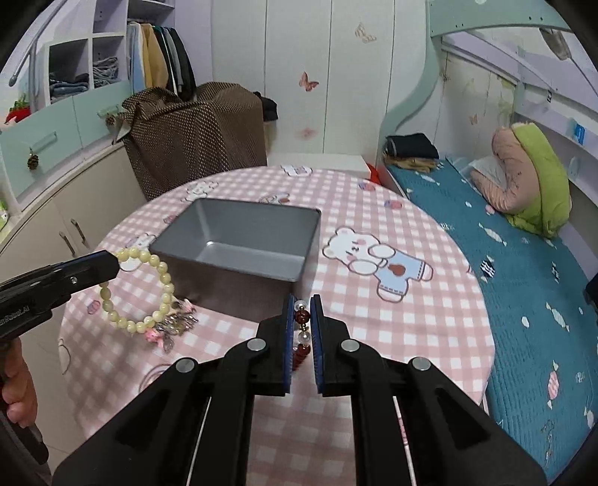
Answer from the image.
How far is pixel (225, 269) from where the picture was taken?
around 161 millimetres
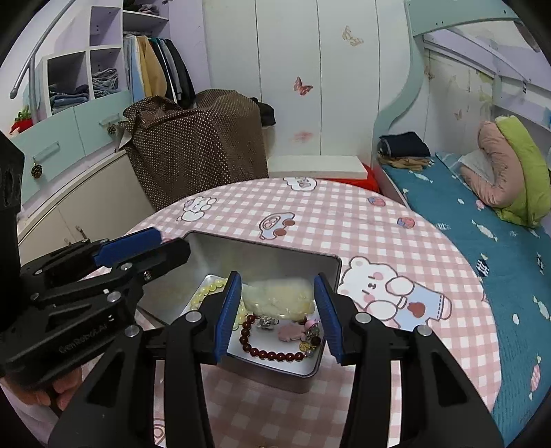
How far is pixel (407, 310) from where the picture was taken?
around 172 millimetres
